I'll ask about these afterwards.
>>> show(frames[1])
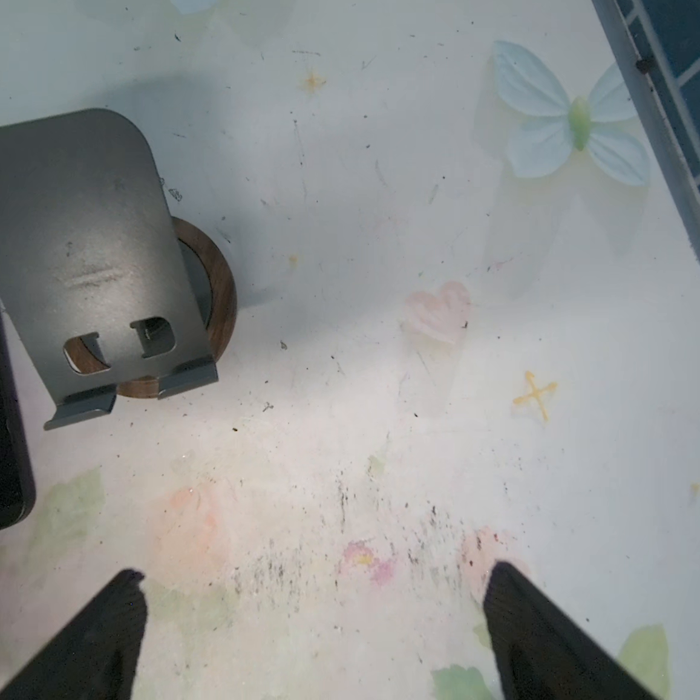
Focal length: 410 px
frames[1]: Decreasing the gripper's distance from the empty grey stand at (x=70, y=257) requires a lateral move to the left.
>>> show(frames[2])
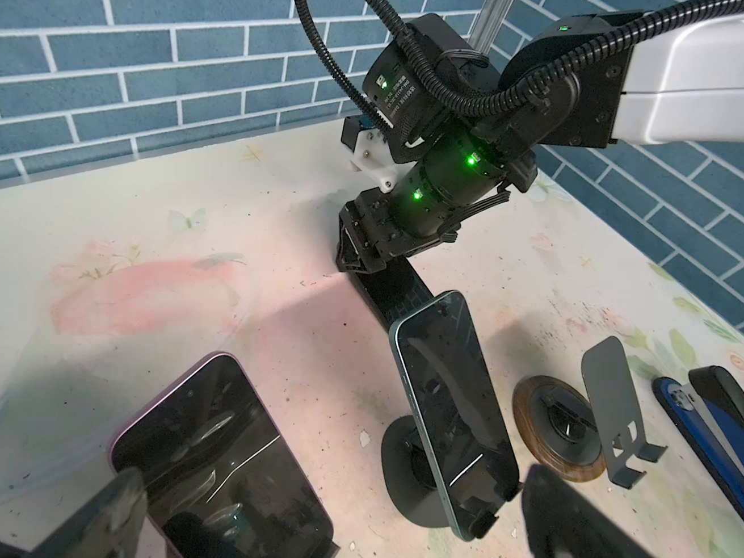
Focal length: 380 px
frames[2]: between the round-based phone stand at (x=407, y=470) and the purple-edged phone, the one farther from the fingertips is the round-based phone stand.
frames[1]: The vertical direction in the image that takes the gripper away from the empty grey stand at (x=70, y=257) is down.
